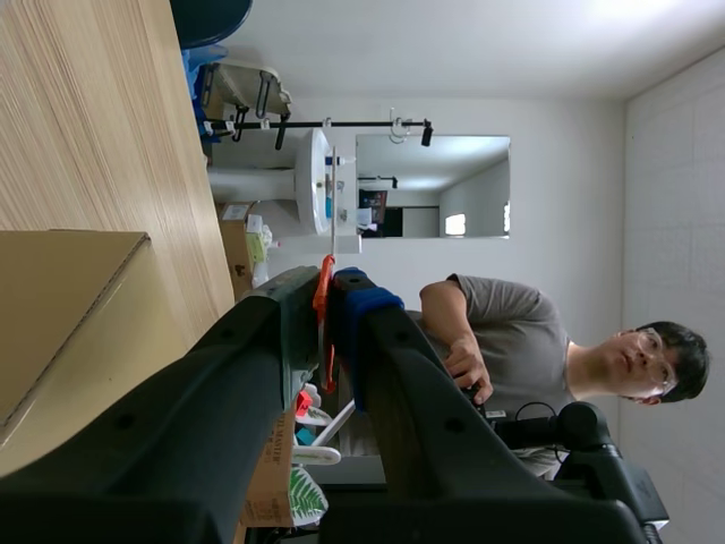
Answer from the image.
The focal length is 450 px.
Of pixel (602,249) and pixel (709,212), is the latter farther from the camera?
no
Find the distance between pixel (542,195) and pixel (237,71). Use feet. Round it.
roughly 6 ft
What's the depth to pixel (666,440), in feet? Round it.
roughly 8 ft
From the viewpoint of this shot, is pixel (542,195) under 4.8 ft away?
no
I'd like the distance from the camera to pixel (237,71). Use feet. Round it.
roughly 6 ft
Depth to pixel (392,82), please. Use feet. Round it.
roughly 8 ft
